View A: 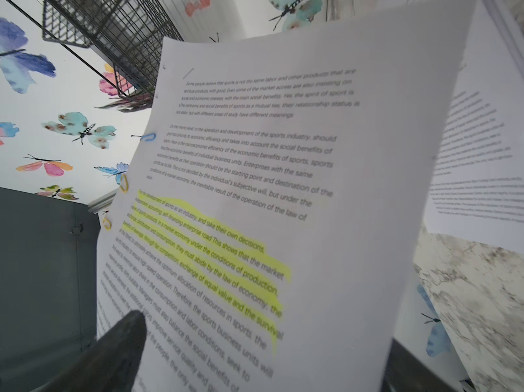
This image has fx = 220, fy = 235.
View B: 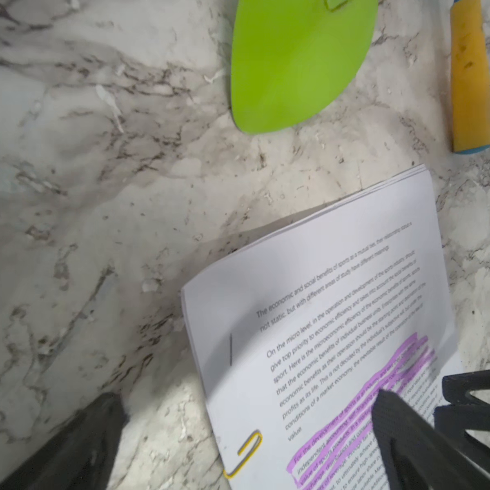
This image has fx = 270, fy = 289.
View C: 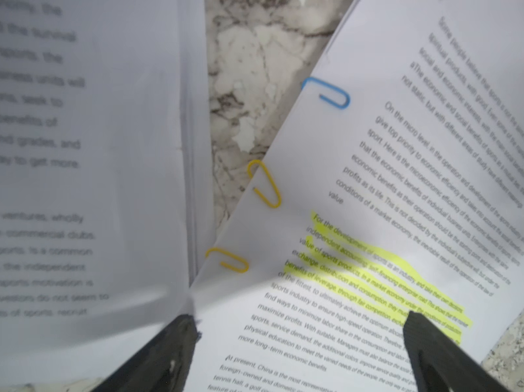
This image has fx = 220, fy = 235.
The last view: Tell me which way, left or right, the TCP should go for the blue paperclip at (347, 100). Right.
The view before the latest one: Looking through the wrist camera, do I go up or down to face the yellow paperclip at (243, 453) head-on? Down.
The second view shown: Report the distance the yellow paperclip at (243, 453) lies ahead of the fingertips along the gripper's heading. 0.010 m.
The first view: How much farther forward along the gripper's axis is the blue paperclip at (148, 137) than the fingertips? 0.125 m.
